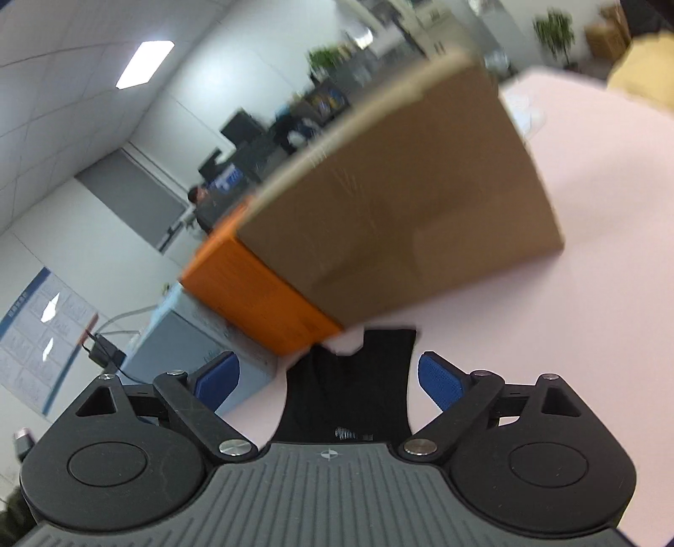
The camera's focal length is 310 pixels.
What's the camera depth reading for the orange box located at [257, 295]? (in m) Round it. Roughly 0.58m from the viewpoint.
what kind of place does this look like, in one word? office
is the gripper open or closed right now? the gripper is open.
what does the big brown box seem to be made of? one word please cardboard
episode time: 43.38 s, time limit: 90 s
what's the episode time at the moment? the episode time is 43.38 s.
